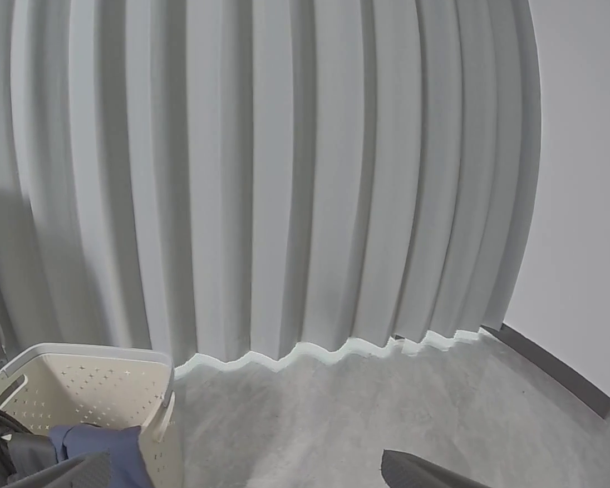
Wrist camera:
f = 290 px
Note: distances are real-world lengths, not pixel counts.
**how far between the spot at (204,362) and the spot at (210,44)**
about 109.6 cm

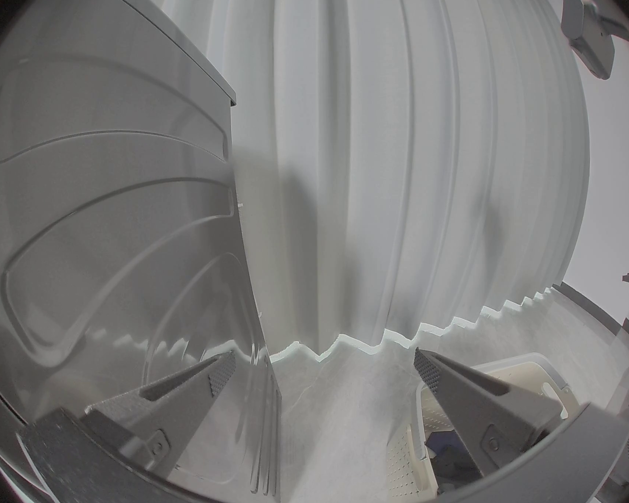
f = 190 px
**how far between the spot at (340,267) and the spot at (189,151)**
about 53.9 cm

